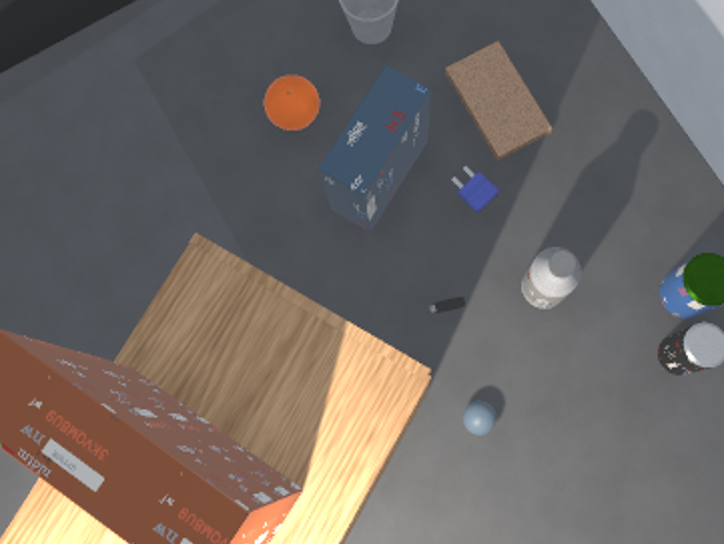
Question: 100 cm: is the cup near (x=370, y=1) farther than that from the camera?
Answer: yep

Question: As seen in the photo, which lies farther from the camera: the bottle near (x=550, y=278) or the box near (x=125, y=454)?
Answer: bottle

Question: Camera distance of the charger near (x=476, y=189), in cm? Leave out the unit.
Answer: 131.3

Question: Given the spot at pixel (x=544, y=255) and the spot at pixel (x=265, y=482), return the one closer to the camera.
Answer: spot at pixel (x=265, y=482)

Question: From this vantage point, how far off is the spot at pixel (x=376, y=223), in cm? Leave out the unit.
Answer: 132.5

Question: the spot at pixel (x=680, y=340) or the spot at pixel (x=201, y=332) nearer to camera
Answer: spot at pixel (x=201, y=332)

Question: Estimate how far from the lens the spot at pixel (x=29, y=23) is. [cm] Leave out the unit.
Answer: 136.2

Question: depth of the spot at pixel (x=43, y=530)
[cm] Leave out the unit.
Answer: 89.9

